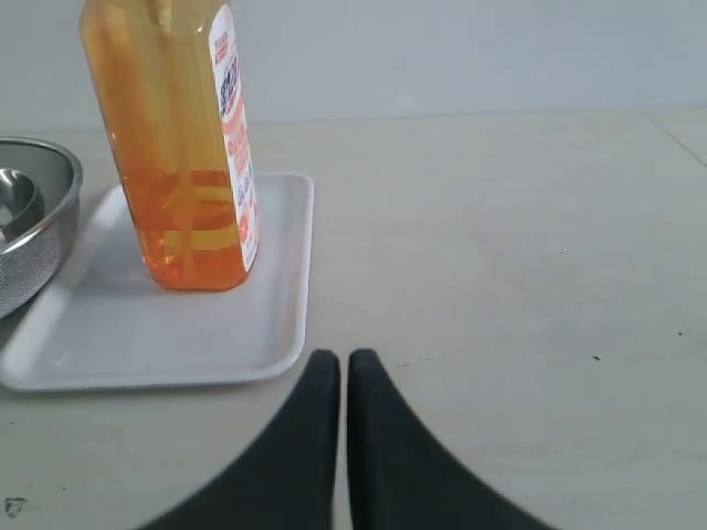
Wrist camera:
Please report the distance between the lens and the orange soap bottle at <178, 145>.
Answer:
34.4 centimetres
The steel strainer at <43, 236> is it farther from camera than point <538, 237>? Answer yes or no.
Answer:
no
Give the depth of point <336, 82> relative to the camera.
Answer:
64.3 centimetres
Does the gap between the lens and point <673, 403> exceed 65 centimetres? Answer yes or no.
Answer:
no
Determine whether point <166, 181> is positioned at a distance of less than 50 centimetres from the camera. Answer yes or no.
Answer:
yes
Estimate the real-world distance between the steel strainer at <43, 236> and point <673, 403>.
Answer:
39.8 centimetres
